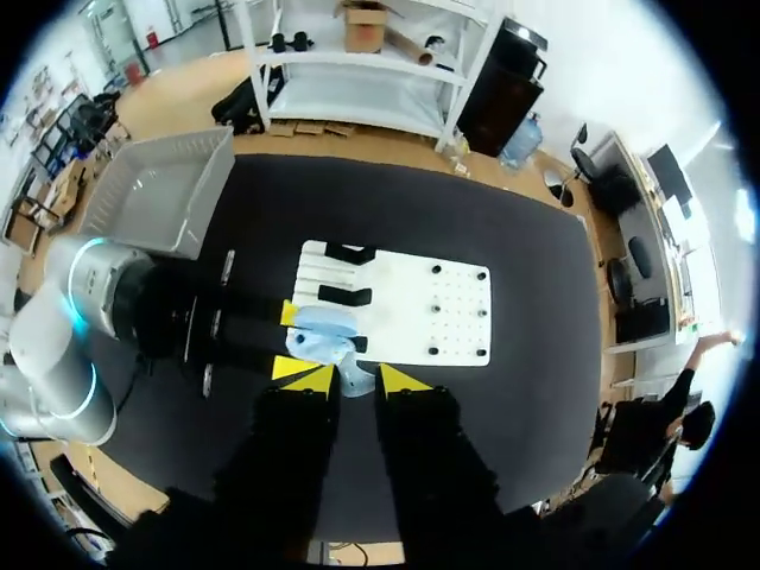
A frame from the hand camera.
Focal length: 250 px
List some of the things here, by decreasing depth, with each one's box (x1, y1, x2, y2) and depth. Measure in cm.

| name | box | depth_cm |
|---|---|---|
| cardboard box | [325, 122, 356, 138] | 136.6 |
| white metal shelf | [270, 68, 444, 138] | 134.7 |
| cardboard box | [294, 121, 325, 135] | 134.4 |
| cardboard box | [268, 121, 296, 138] | 133.8 |
| blue water jug | [500, 113, 543, 170] | 123.9 |
| white pegboard | [292, 241, 492, 366] | 34.8 |

